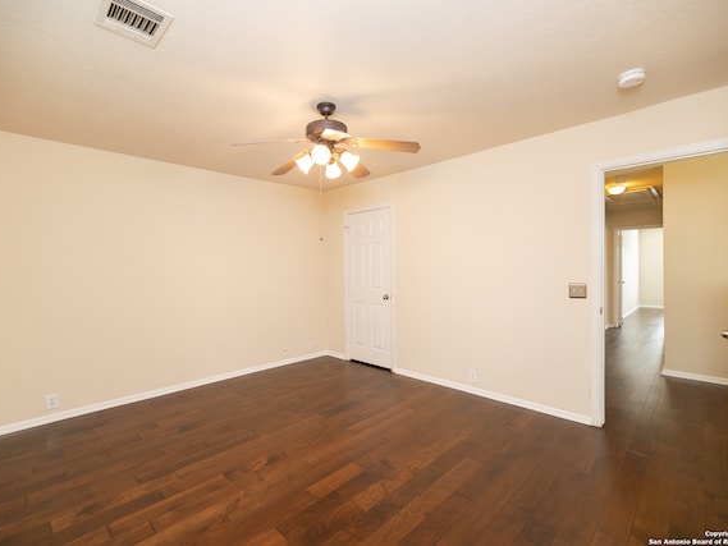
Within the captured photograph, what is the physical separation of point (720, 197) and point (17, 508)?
263 inches

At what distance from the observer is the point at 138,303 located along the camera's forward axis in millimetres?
3469

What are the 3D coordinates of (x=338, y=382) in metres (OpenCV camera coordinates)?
(-0.32, 1.32, 4.03)

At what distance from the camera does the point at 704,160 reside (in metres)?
3.94

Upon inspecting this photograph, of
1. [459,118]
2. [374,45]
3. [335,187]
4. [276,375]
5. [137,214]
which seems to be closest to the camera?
[374,45]

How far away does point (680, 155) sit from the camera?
2564 mm

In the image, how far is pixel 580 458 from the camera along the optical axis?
247 cm

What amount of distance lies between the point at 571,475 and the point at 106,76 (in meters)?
3.89

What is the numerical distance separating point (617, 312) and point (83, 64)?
9.31 meters

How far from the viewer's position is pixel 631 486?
2157mm

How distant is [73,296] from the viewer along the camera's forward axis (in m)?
3.07

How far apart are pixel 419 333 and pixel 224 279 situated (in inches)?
99.2

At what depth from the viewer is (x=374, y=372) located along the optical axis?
4416 millimetres

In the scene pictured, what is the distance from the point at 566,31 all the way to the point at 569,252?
185 cm

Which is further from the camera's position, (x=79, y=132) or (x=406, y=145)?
(x=79, y=132)

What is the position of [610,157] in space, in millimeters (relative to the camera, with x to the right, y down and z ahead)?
(2009, -941, 2854)

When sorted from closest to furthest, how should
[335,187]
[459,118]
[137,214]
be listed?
[459,118] < [137,214] < [335,187]

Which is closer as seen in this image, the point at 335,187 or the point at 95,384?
the point at 95,384

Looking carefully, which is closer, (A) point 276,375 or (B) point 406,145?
(B) point 406,145

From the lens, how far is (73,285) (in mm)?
3072

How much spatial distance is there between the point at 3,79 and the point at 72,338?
2.17 m

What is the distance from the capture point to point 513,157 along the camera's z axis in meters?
3.38

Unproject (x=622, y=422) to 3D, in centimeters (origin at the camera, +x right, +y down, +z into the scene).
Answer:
(222, 129, 302)
